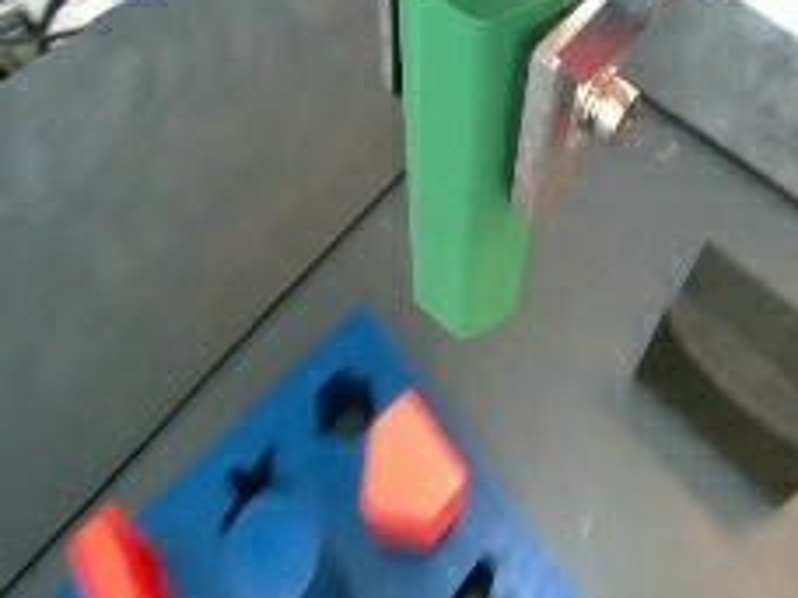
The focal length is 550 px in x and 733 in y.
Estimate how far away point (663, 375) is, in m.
0.416
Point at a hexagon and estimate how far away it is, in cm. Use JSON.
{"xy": [414, 480], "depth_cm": 30.1}
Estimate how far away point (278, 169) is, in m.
0.464
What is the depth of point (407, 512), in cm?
29.3
